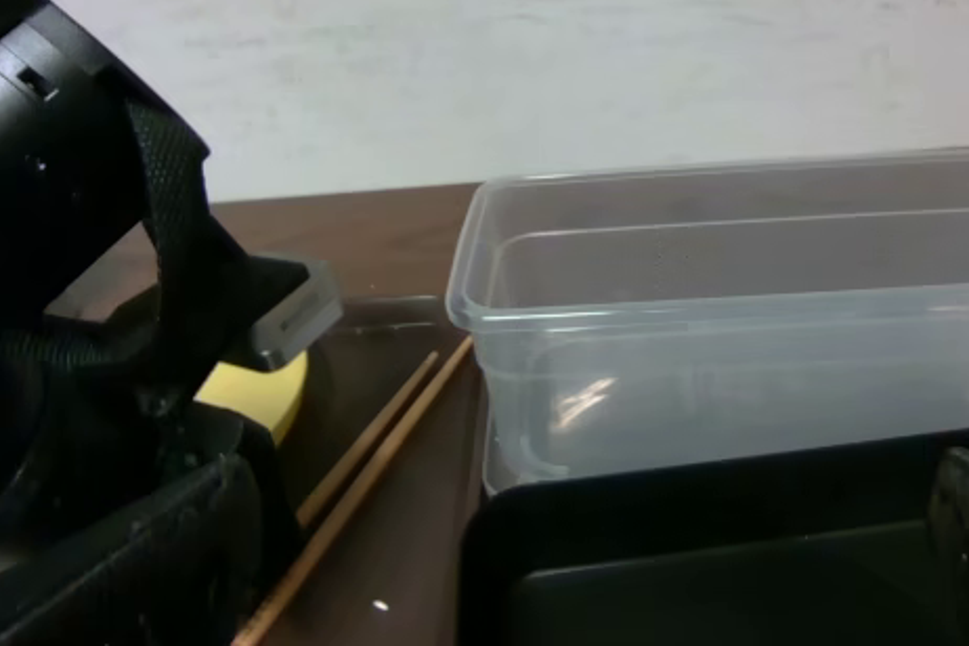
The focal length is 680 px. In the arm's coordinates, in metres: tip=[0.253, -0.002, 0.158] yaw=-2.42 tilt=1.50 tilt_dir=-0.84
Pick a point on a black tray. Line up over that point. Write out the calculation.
Black tray: at (762, 550)
Spot straight below the gripper: below the image
Gap right in the image ≈ 0.058 m
Gap up in the image ≈ 0.116 m
Image right, in the arm's axes = (cos(yaw), sin(yaw)) = (cos(-2.42), sin(-2.42)) = (-0.751, -0.661)
Image up, in the arm's axes = (-sin(yaw), cos(yaw)) = (0.661, -0.751)
Move = gap right × image right + gap up × image up = 0.058 × (-0.751, -0.661) + 0.116 × (0.661, -0.751) = (0.033, -0.125) m
Goal = tip + move = (0.253, -0.002) + (0.033, -0.125) = (0.286, -0.127) m
Length of the move = √(0.033² + (-0.125)²) = 0.129 m
Lined up already (within 0.02 m)? 0.129 ≥ 0.02, so no
